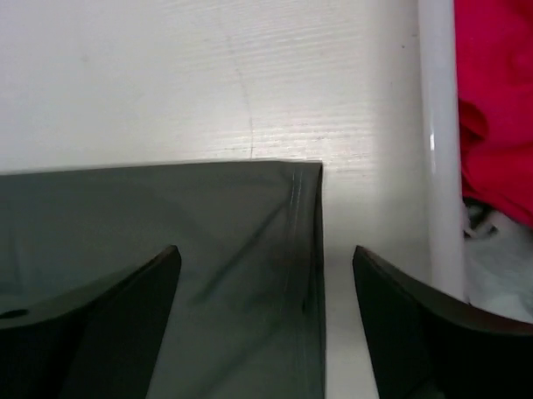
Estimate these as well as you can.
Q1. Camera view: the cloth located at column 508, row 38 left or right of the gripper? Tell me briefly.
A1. Right, I think.

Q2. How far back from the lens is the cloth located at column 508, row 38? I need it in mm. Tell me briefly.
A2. Somewhere near 173 millimetres.

